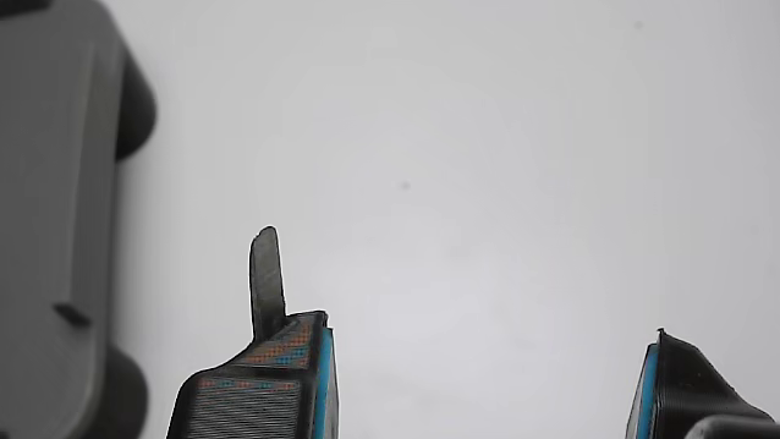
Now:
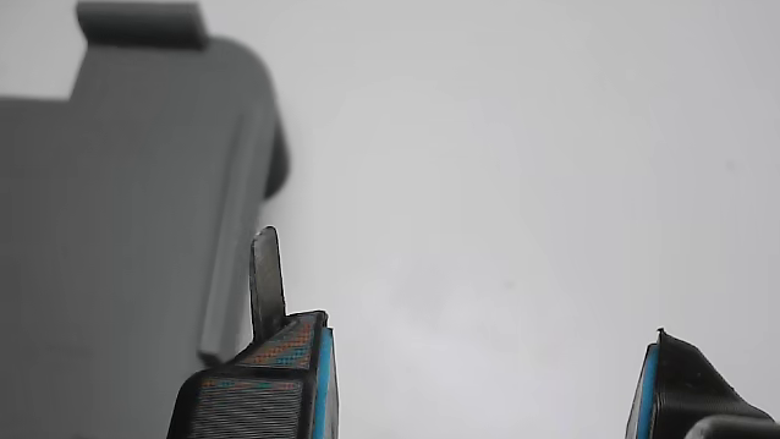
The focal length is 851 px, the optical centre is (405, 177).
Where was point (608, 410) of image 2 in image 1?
[536, 304]
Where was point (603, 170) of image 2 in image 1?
[486, 50]
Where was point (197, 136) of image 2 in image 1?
[46, 91]
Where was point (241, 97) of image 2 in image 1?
[85, 43]
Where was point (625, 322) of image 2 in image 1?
[538, 204]
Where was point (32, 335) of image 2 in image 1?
out of view
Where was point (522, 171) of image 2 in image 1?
[398, 67]
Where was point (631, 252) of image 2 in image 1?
[532, 129]
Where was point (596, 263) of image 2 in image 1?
[493, 147]
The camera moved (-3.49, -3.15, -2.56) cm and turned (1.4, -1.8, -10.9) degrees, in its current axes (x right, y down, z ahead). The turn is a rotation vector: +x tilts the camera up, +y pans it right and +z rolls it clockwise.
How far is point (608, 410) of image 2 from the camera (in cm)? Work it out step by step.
In image 1: (536, 304)
Lens distortion: too large to triangulate
Depth ≈ 31.4 cm
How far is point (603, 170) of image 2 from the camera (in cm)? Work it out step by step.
In image 1: (486, 50)
Lens distortion: small
Corrected for the turn = (486, 50) rotated by (-1.4, 1.8, 10.9) degrees = (533, 91)
Shift in y = 91 - 170 = -79 px
Pixels from centre = 91 - 177 = -86 px
Depth = (focal length * move down - pixels from centre * move ahead) / shift = (851 * (-3.15) - (-86) * (-2.56)) / (-79) = (-2680.65 - 220.16) / (-79) = -2900.81 / (-79) = 36.7 cm
